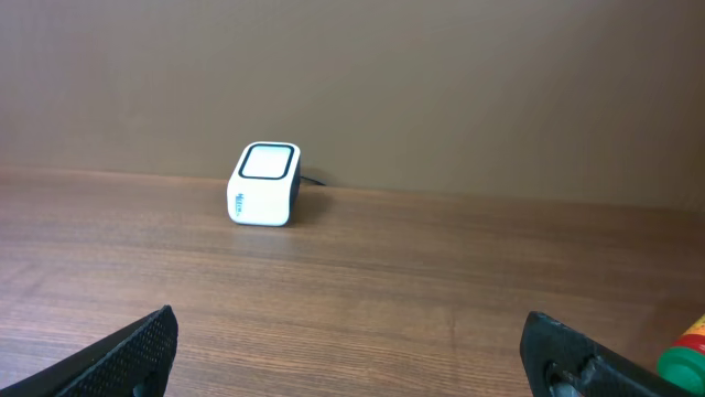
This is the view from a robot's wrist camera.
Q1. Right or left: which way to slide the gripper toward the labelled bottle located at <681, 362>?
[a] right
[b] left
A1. [a]

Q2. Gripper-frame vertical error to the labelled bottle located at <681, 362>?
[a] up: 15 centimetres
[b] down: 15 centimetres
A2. [b]

